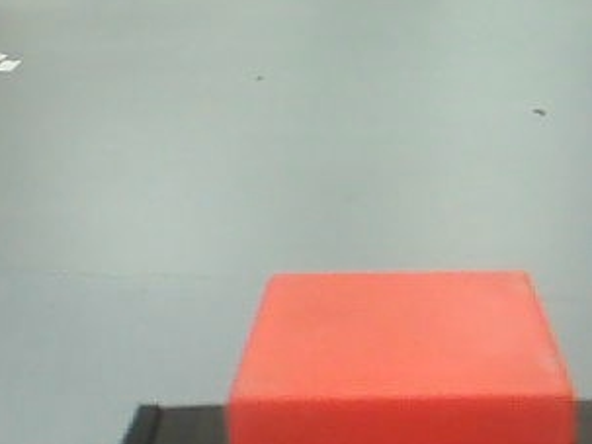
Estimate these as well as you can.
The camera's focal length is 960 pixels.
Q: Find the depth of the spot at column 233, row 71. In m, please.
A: 2.488 meters
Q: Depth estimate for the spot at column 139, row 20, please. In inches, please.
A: 110.5 inches
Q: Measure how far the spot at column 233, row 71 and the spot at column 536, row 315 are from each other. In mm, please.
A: 2421 millimeters
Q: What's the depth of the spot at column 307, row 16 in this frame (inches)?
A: 108.7 inches
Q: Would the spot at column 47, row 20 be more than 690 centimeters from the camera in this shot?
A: no
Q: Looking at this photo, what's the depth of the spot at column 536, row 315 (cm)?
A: 10.6 centimeters
